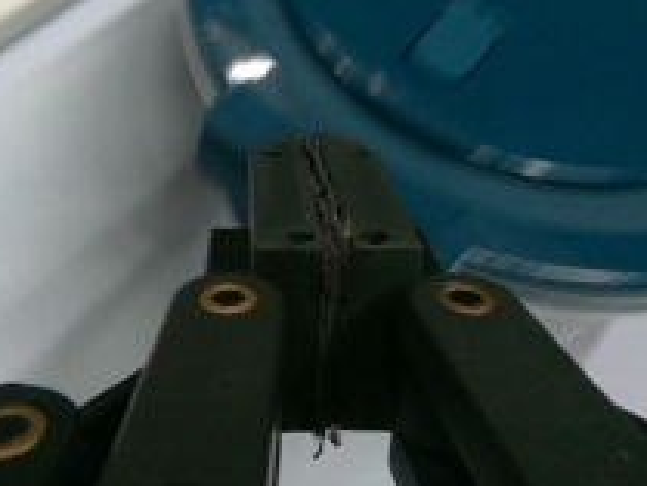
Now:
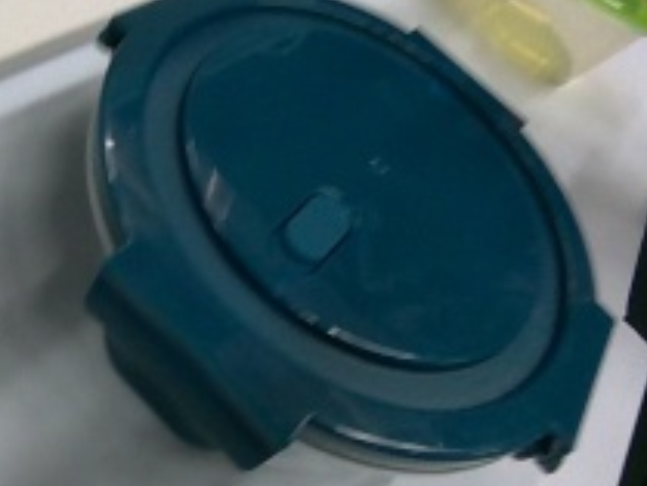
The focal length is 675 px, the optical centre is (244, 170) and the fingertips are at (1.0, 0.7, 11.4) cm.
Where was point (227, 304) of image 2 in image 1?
[355, 141]
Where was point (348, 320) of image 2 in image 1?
[509, 141]
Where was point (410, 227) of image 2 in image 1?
[576, 29]
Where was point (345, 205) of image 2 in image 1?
[486, 14]
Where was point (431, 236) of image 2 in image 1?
[607, 36]
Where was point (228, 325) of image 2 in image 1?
[363, 165]
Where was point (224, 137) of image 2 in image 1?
out of view
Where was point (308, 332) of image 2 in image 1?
[461, 161]
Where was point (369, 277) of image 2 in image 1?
[530, 90]
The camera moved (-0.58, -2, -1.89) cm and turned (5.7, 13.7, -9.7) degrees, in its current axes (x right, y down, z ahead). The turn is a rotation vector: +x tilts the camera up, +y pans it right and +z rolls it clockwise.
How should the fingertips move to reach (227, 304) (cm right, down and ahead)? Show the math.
In image 1: (355, 141)
Lens distortion: small
With the camera's turn undone = (355, 141) rotated by (-5.7, -13.7, 9.7) degrees = (191, 213)
Parallax in y = 213 - 304 = -91 px
Pixels from centre = 213 - 170 = 43 px
Depth = (focal length * move down - pixels from centre * move ahead) / parallax = (675 * (-2) - 43 * (-1.89)) / (-91) = (-1350 - (-81.27)) / (-91) = -1268.73 / (-91) = 13.9 cm
Right of the camera = (x - centre x) * depth / focal length = (227 - 244) * 13.9 / 675 = -0.4 cm
Down from the camera = (y - centre y) * depth / focal length = (304 - 170) * 13.9 / 675 = 2.8 cm
Offset = (right, down, depth) - fingertips = (-0.4, 2.8, 13.9) - (1.0, 0.7, 11.4) = (-1.4, 2.1, 2.5) cm
Would the fingertips close on that exact spot? no
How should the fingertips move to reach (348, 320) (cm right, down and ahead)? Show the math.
In image 1: (509, 141)
Lens distortion: small
With the camera's turn undone = (509, 141) rotated by (-5.7, -13.7, 9.7) degrees = (332, 237)
Parallax in y = 237 - 320 = -83 px
Pixels from centre = 237 - 170 = 67 px
Depth = (focal length * move down - pixels from centre * move ahead) / parallax = (675 * (-2) - 67 * (-1.89)) / (-83) = (-1350 - (-126.63)) / (-83) = -1223.37 / (-83) = 14.7 cm
Right of the camera = (x - centre x) * depth / focal length = (348 - 244) * 14.7 / 675 = 2.3 cm
Down from the camera = (y - centre y) * depth / focal length = (320 - 170) * 14.7 / 675 = 3.3 cm
Offset = (right, down, depth) - fingertips = (2.3, 3.3, 14.7) - (1.0, 0.7, 11.4) = (1.3, 2.6, 3.3) cm
Would the fingertips close on that exact spot? no
